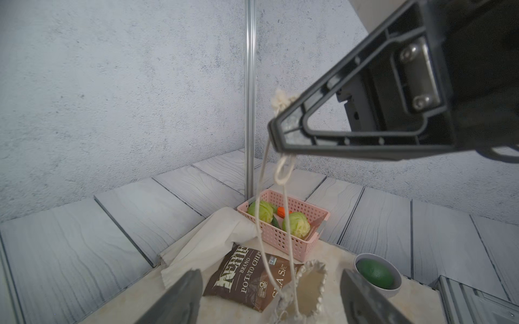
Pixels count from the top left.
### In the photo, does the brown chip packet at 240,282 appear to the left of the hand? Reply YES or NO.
YES

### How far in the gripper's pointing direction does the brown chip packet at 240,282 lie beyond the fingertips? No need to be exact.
21 centimeters ahead.

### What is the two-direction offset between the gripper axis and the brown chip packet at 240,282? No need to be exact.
Shift 6 centimeters left and 33 centimeters down.

